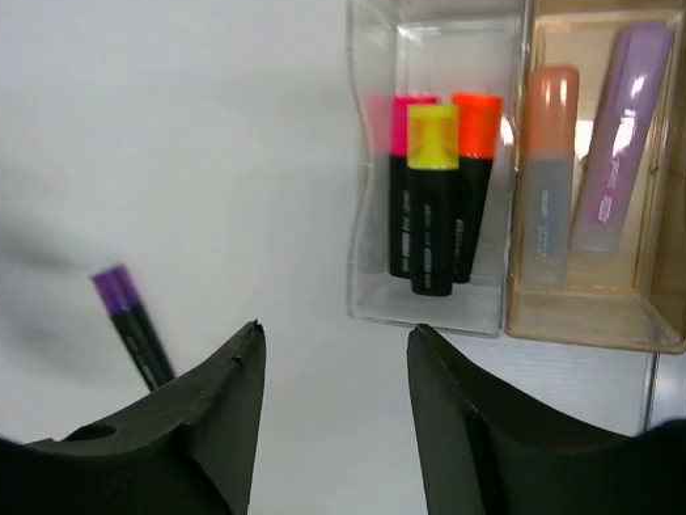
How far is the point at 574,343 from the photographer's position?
23.8 cm

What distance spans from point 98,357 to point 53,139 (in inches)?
6.83

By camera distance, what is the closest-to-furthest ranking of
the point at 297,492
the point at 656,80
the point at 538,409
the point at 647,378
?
the point at 538,409
the point at 656,80
the point at 647,378
the point at 297,492

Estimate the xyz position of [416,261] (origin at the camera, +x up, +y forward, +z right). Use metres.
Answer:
(-0.002, 0.295, 0.042)

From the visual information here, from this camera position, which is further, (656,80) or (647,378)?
(647,378)

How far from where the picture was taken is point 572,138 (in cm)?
26.1

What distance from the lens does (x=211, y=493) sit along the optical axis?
3.36 inches

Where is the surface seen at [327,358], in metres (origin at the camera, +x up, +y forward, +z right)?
(-0.069, 0.354, -0.010)

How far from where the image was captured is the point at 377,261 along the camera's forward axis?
1.072ft

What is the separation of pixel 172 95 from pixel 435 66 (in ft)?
0.575

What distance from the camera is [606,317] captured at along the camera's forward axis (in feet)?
0.856

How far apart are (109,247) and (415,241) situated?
0.783 ft

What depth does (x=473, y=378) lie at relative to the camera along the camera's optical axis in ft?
0.330

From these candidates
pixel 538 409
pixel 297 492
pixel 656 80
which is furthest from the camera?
pixel 297 492

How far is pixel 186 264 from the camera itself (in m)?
0.372

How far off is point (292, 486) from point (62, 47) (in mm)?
360

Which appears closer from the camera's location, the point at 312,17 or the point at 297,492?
the point at 312,17

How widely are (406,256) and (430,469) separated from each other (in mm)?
196

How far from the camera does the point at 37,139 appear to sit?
15.23 inches

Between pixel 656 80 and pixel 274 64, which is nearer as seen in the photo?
pixel 656 80

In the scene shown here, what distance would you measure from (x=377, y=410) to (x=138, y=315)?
7.49 inches

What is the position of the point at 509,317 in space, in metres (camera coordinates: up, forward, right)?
(-0.029, 0.249, 0.081)

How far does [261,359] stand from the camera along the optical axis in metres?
0.139
